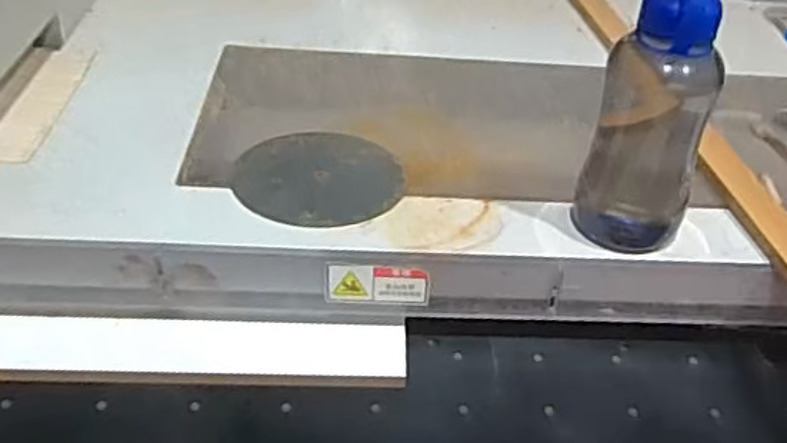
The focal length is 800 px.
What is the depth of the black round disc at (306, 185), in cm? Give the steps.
Endpoints: (227, 182), (405, 182)
Actual size ≈ 18.8 cm
Apparent size = 405 − 227 = 178 px
Distance = focal length × actual size / apparent size = 800 × 18.8 / 178 = 84.5 cm
